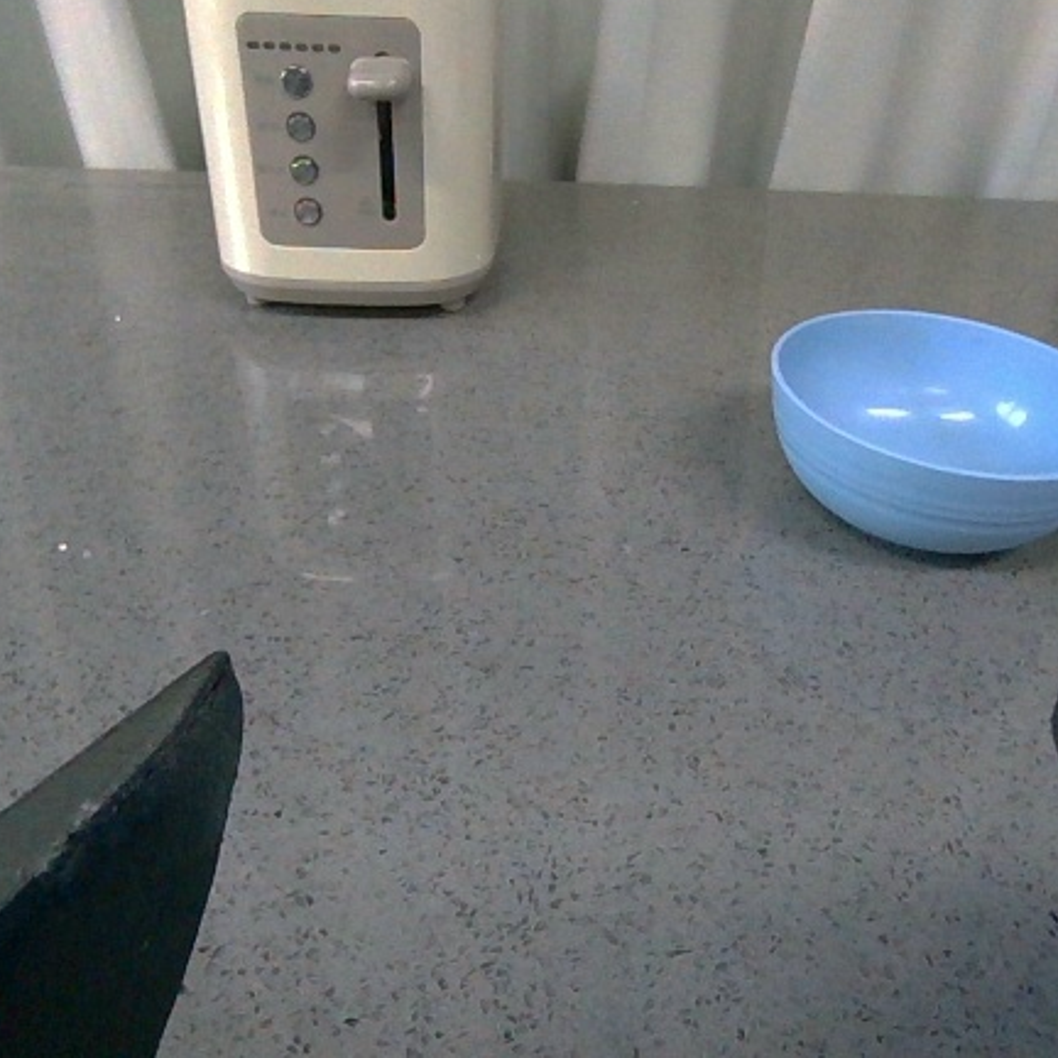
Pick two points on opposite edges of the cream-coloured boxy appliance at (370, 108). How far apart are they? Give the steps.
Physical span ≈ 14.7 cm
Endpoints: (200, 107), (499, 109)
Span in pixels = √((499 - 200)² + (109 - 107)²) = 299 px
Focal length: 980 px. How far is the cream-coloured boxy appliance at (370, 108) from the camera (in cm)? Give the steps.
Distance from the camera = focal length × physical span / span in pixels = 980 × 14.7 / 299 = 48.2 cm
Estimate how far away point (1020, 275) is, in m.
0.65
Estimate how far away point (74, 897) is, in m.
0.07
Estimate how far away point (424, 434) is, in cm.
43.5
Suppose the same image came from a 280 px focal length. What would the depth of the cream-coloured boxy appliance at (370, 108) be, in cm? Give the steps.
Distance from the camera = focal length × physical span / span in pixels = 280 × 14.7 / 299 = 13.8 cm
